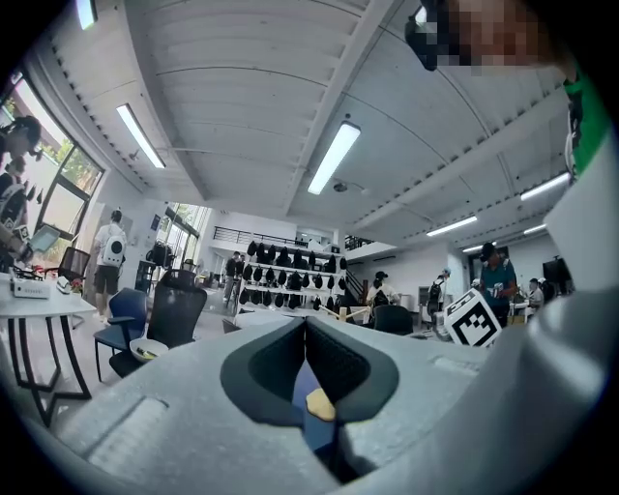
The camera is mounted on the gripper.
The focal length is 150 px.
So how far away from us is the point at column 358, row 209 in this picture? 313 cm
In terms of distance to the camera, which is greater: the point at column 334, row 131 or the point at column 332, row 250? The point at column 332, row 250
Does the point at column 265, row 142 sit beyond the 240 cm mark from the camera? No
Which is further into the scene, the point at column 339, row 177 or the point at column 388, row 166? The point at column 339, row 177
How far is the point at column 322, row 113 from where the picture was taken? 113 cm
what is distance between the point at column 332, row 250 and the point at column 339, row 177 160 cm
